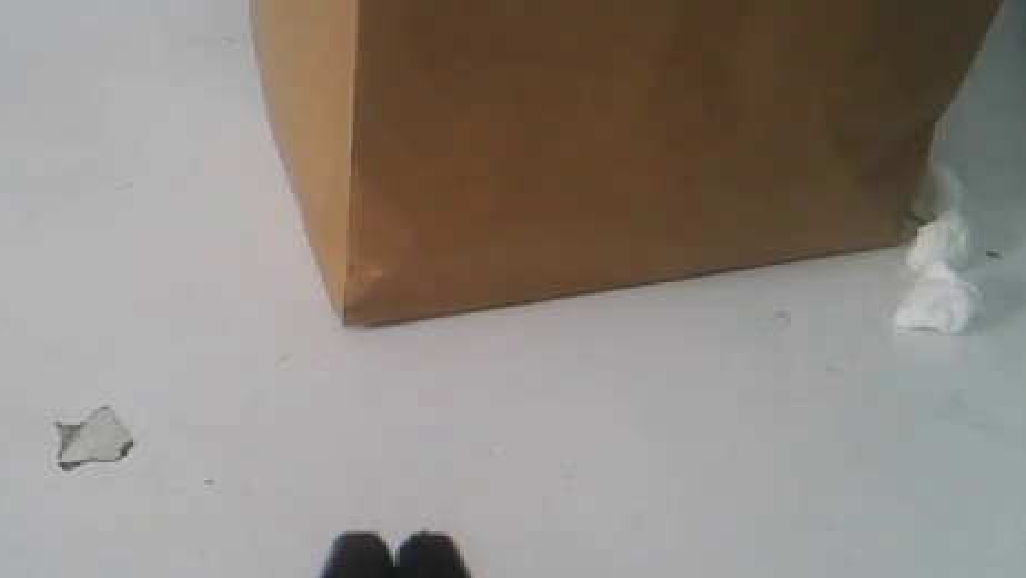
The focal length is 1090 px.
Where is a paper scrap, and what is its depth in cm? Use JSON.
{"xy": [89, 434], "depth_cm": 31.4}
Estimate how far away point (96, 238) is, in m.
0.382
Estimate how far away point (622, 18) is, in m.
0.294
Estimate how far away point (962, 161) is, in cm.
44.5
